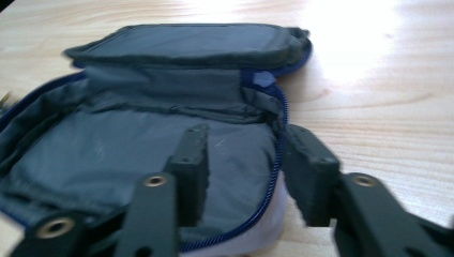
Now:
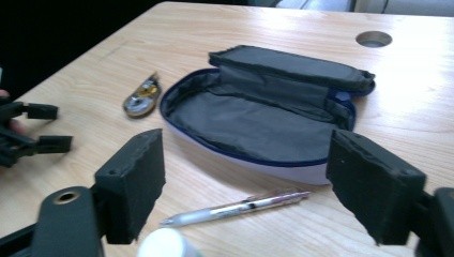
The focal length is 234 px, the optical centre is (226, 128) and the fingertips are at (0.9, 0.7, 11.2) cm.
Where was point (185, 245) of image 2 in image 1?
out of view
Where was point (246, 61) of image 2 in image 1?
[114, 53]
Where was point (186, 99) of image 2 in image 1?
[47, 130]
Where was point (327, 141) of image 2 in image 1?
[256, 157]
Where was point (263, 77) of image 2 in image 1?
[146, 72]
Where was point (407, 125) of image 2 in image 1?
[368, 100]
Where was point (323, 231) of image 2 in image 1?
out of view
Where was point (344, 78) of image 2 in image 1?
[259, 50]
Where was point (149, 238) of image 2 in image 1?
out of view
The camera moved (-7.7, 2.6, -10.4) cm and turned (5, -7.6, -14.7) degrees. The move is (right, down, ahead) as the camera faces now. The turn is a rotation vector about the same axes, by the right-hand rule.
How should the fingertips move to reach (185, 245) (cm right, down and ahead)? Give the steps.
In image 1: out of view, so can't triangulate
Estimated depth ~ 12.3 cm
Right of the camera = (x - centre x) * depth / focal length = (185 - 226) * 12.3 / 234 = -2.2 cm
Down from the camera = (y - centre y) * depth / focal length = (245 - 128) * 12.3 / 234 = 6.2 cm
Offset = (right, down, depth) - fingertips = (-2.2, 6.2, 12.3) - (0.9, 0.7, 11.2) = (-3.1, 5.5, 1.1) cm
Is that point where the fingertips would close? no
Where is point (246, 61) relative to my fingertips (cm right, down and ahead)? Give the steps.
In image 1: (114, 53)
Lens distortion: small
Corrected for the turn = (114, 53) rotated by (-5, 7.6, 14.7) degrees = (170, 58)
Shift in x = 170 - 246 = -76 px
Pixels from centre = 170 - 226 = -56 px
Depth = (focal length * move right - pixels from centre * move ahead) / shift = (234 * (-7.7) - (-56) * (-10.4)) / (-76) = (-1801.8 - 582.4) / (-76) = -2384.2 / (-76) = 31.4 cm
Right of the camera = (x - centre x) * depth / focal length = (246 - 226) * 31.4 / 234 = 2.7 cm
Down from the camera = (y - centre y) * depth / focal length = (61 - 128) * 31.4 / 234 = -9.0 cm
Offset = (right, down, depth) - fingertips = (2.7, -9.0, 31.4) - (0.9, 0.7, 11.2) = (1.8, -9.7, 20.2) cm
Is that point where the fingertips would close? no
